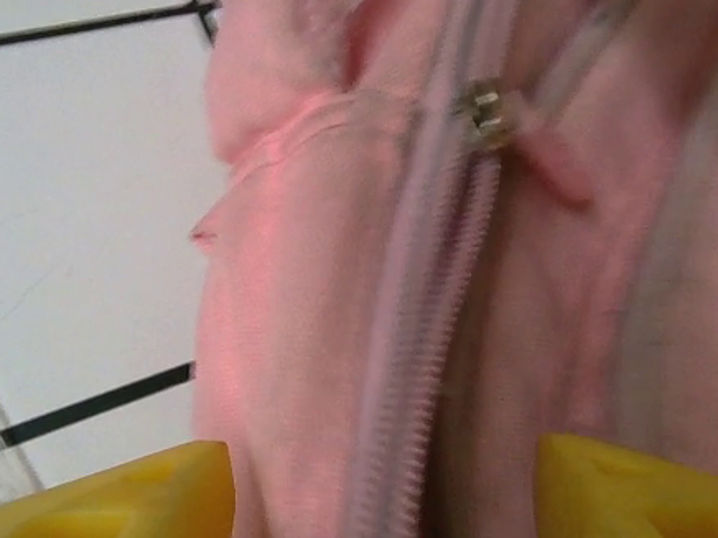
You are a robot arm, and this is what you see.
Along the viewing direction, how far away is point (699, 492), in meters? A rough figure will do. Roughly 0.07 meters.
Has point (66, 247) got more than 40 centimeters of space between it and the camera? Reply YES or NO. NO.
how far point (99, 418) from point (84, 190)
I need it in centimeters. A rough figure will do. Roughly 5 centimeters.
